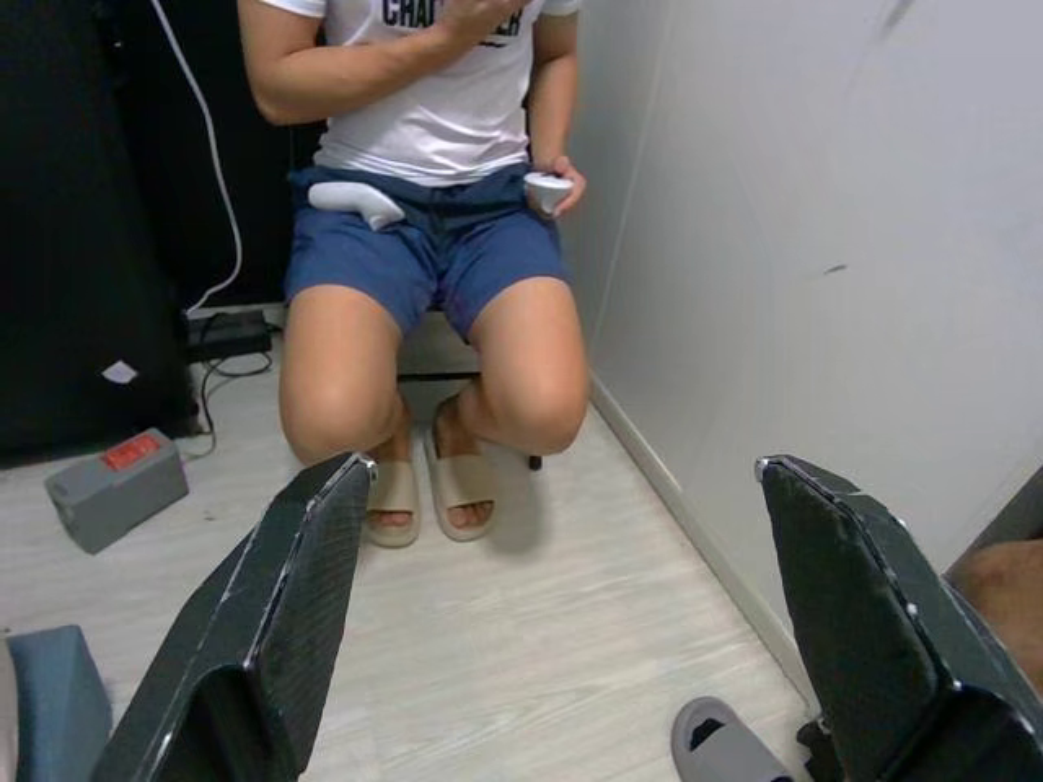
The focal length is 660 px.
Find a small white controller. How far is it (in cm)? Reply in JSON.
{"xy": [334, 196], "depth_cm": 87.4}
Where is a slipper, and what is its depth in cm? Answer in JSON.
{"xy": [393, 496], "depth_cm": 109.9}
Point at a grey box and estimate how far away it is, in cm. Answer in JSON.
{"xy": [121, 487], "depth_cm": 98.1}
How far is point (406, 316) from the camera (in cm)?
88.3
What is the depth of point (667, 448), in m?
1.192
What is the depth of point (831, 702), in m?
0.087
